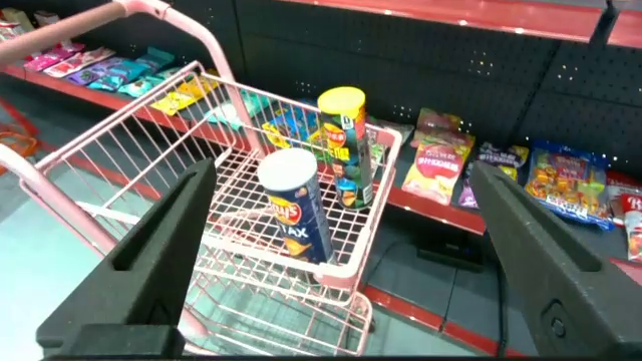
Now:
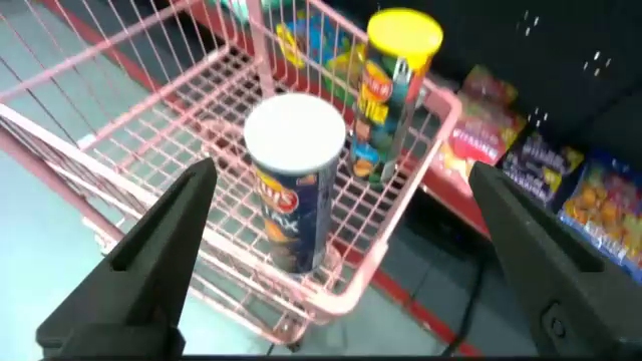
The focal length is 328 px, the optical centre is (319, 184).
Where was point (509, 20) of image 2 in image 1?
[429, 71]
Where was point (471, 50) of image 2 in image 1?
[412, 99]
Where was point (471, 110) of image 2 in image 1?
[427, 141]
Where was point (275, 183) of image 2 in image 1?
[283, 200]
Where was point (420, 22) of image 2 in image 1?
[348, 90]
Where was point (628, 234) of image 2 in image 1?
[584, 195]
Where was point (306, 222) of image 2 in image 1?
[311, 226]
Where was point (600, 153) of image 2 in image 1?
[540, 143]
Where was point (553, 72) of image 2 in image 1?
[476, 96]
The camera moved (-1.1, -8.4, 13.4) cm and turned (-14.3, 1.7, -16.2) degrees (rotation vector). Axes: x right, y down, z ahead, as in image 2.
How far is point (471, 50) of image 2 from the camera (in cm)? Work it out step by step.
Same point in image 1: (412, 99)
Lens distortion: small
Corrected for the turn = (412, 99) rotated by (14.3, -1.7, 16.2) degrees = (443, 38)
Disparity in x = 443 - 471 = -28 px
Pixels from centre = 443 - 319 = 124 px
Depth = (focal length * move right - pixels from centre * move ahead) / disparity = (328 * (-1.1) - 124 * 13.4) / (-28) = (-360.8 - 1661.6) / (-28) = -2022.4 / (-28) = 72.2 cm
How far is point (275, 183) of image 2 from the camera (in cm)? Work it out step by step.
Same point in image 1: (283, 200)
Lens distortion: small
Corrected for the turn = (283, 200) rotated by (14.3, -1.7, 16.2) degrees = (281, 106)
Disparity in y = 106 - 183 = -77 px
Pixels from centre = 106 - 184 = -78 px
Depth = (focal length * move down - pixels from centre * move ahead) / disparity = (328 * (-8.4) - (-78) * 13.4) / (-77) = (-2755.2 - (-1045.2)) / (-77) = -1710 / (-77) = 22.2 cm
